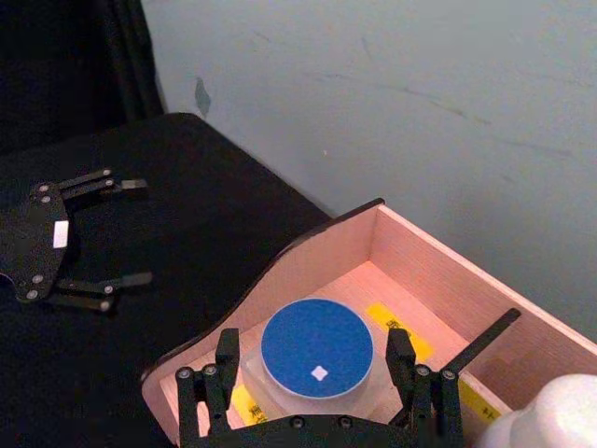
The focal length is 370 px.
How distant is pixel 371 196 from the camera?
0.404 m

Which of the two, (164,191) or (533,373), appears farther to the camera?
(164,191)

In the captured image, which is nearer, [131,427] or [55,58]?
[131,427]

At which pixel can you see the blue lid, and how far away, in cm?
(317,337), 17.0 cm

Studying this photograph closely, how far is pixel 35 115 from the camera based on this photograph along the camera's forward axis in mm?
739

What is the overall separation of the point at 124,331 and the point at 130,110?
2.075 feet

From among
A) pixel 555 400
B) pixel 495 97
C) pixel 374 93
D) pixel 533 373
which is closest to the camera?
pixel 555 400

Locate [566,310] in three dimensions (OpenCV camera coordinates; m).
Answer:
(0.204, 0.065, 0.274)

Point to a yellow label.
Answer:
(400, 329)

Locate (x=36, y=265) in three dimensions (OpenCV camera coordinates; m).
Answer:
(-0.163, 0.026, 0.228)

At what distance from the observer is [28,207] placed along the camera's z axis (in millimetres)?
247

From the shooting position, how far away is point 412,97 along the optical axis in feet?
1.011

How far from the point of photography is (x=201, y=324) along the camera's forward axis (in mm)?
347

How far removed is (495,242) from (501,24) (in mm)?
161

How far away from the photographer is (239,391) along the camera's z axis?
0.689ft

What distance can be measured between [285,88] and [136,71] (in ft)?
1.595

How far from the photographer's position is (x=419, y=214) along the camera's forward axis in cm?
35.6

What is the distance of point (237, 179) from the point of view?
1.775 feet

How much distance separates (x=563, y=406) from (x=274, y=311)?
6.95 inches
